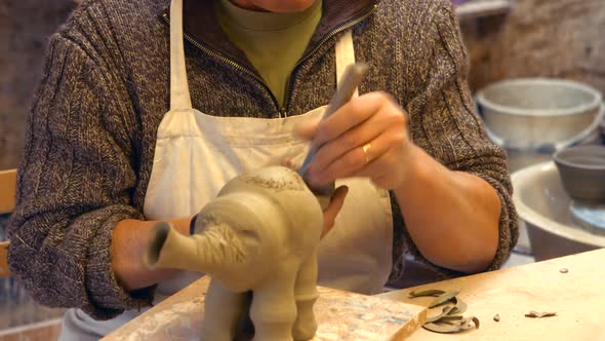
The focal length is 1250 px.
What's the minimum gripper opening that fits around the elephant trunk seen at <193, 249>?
Roughly 4 centimetres.
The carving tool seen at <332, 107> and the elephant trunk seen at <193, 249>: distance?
Roughly 26 centimetres.
